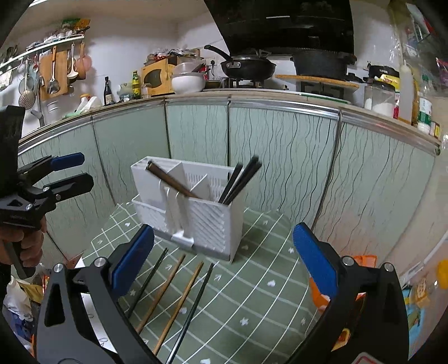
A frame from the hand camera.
[request] I need to know which is nearer the camera, the pot at 322,65 or pixel 308,86.
[reply] The pot at 322,65.
[request] I need to know which is nearer the camera, pixel 115,179 or the white slotted utensil holder at 195,212.
[reply] The white slotted utensil holder at 195,212.
[request] I need to know which is nearer the camera, the wok at 246,66 or pixel 306,239.
[reply] Pixel 306,239.
[request] I need to know which is nearer the camera, the green checked tablecloth at 252,280 or pixel 135,50.
[reply] The green checked tablecloth at 252,280.
